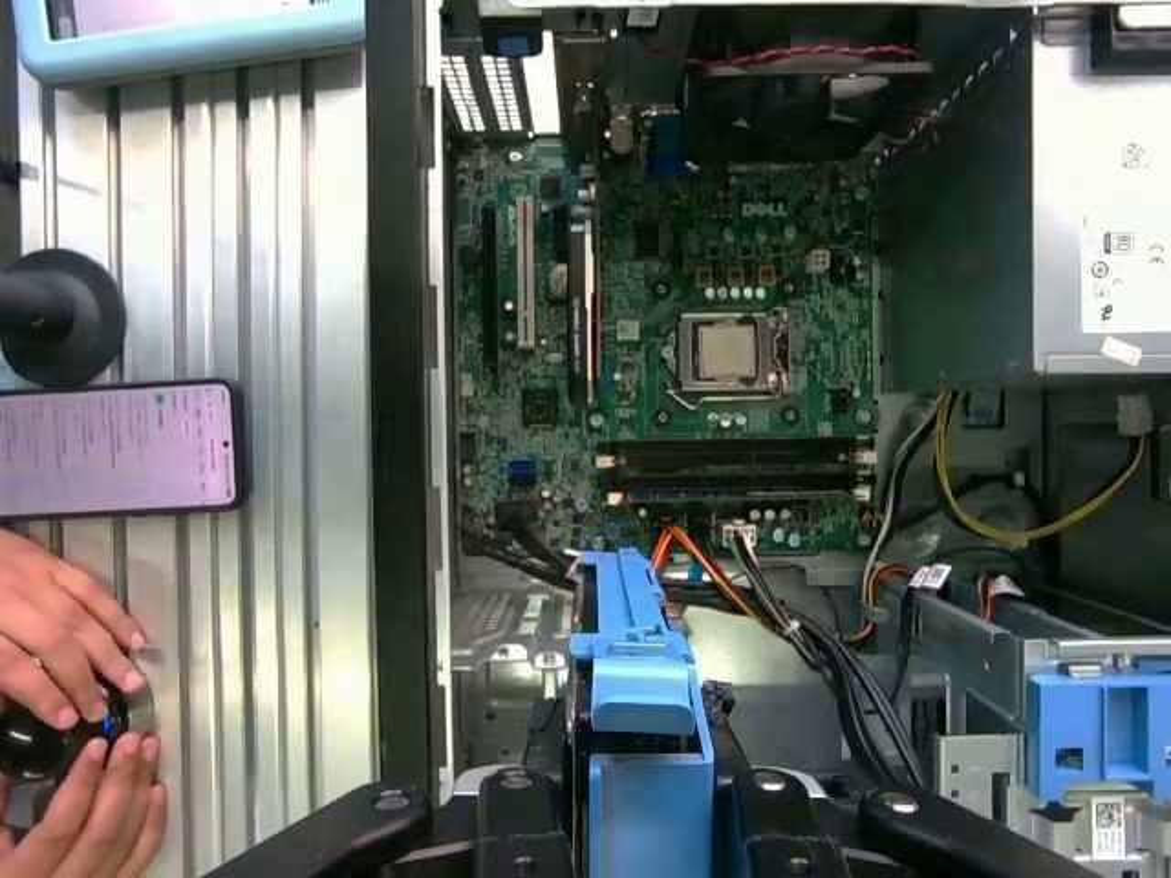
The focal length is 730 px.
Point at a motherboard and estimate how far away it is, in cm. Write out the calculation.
Pixel: (665, 333)
Opposite edges: (658, 526), (668, 175)
Apparent span = sqrt((668 - 658)^2 + (526 - 175)^2) = 351 px
Physical span: about 20.5 cm
Distance from the camera = focal length * physical span / apparent span = 730 * 20.5 / 351 = 42.6 cm
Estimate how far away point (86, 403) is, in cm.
42.9
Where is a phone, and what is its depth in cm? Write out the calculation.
Pixel: (128, 449)
Opposite edges: (117, 386), (123, 512)
Apparent span = sqrt((123 - 117)^2 + (512 - 386)^2) = 126 px
Physical span: about 7.6 cm
Distance from the camera = focal length * physical span / apparent span = 730 * 7.6 / 126 = 44.0 cm
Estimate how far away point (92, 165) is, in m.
0.439
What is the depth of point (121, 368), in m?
0.441
